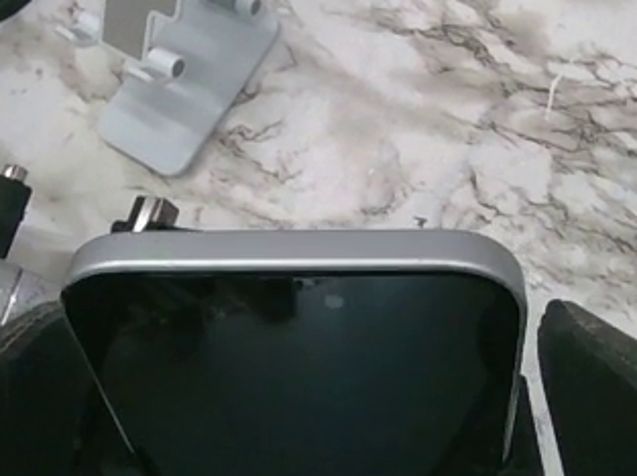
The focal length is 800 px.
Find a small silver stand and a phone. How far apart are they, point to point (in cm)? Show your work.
Small silver stand: at (196, 31), depth ~ 45.3 cm
Phone: at (308, 385), depth ~ 14.9 cm
Gap in the image plane ~ 15.7 cm
Depth gap = 45.3 - 14.9 = 30.4 cm
Straight-line distance = sqrt(gap in the image plane**2 + depth gap**2) = sqrt(15.7**2 + 30.4**2) = 34.2 cm
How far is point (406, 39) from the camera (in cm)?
43.1
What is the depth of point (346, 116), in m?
0.43
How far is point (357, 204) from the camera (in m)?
0.41
